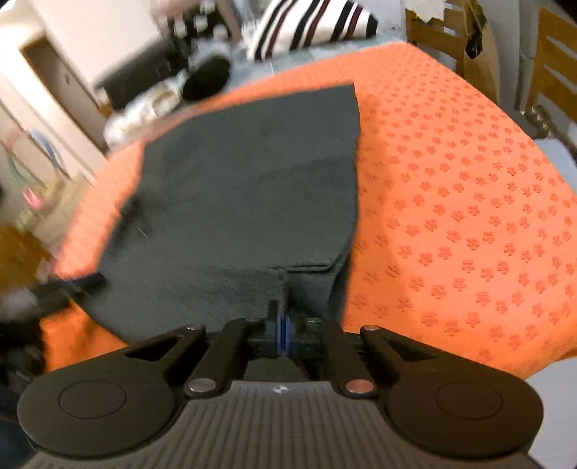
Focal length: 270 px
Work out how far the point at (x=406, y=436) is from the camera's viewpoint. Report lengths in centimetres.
About 3.8 centimetres
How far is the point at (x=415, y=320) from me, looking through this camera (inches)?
About 6.7 inches
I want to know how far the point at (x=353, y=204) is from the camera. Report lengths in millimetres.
About 209 millimetres
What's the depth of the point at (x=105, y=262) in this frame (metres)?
About 0.310 metres
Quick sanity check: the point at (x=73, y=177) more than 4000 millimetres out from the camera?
Nope
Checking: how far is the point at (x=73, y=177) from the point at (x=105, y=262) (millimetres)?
About 2888 millimetres
